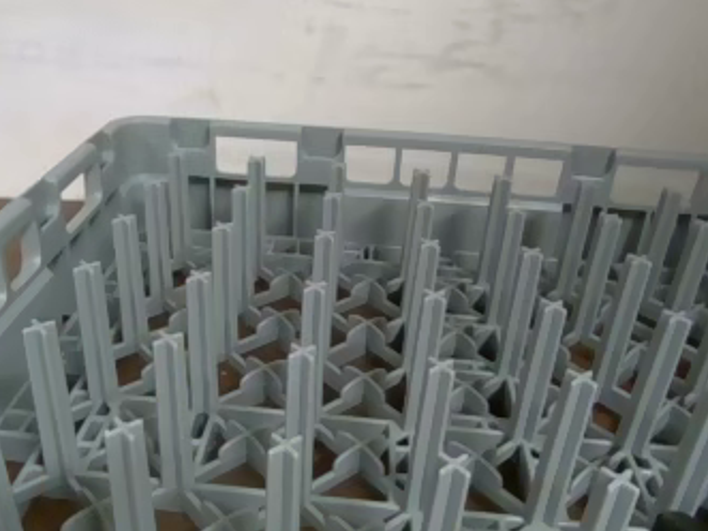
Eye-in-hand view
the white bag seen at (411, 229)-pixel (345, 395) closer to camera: not found
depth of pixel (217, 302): 36.8 centimetres
